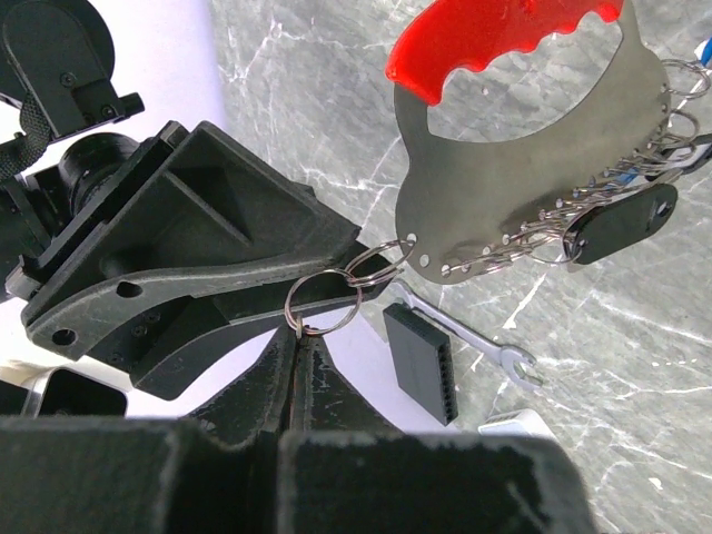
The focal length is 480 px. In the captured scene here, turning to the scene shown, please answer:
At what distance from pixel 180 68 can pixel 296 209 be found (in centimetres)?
76.3

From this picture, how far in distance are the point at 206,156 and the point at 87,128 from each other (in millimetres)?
84

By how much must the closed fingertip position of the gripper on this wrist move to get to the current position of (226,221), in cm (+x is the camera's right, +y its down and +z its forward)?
(-2.8, -3.4, 1.2)

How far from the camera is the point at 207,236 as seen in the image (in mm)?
161

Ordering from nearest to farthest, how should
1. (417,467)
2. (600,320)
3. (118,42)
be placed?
(417,467), (600,320), (118,42)

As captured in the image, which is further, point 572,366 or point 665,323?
point 572,366

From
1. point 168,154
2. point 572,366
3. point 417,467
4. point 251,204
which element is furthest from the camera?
point 572,366

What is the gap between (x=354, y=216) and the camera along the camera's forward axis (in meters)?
0.643

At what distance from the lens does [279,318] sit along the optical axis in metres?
0.176

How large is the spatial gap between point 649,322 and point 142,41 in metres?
0.751

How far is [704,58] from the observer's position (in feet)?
0.818

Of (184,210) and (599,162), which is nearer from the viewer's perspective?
(184,210)

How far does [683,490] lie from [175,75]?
2.807 feet

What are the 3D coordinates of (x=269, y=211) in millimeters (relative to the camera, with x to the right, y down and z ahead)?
(-28, -18, 155)

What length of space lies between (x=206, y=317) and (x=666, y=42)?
0.269 m

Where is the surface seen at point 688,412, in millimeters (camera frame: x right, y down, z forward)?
(243, 107, 365)

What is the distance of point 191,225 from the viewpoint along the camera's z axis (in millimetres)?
165

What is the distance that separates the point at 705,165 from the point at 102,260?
30.2 centimetres

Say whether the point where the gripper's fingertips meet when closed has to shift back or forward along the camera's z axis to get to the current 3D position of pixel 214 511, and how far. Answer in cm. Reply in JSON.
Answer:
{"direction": "back", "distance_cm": 10.5}

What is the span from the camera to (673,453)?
397mm

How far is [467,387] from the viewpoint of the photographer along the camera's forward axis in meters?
0.623

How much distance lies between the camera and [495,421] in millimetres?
589

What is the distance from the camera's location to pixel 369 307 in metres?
0.744

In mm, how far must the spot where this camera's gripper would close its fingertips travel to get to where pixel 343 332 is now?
640

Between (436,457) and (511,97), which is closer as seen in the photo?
(436,457)

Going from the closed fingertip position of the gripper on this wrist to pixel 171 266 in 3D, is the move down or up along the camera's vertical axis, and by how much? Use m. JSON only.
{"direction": "up", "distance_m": 0.019}

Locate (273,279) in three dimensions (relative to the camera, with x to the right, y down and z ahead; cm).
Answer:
(-2.6, 0.4, 15.0)
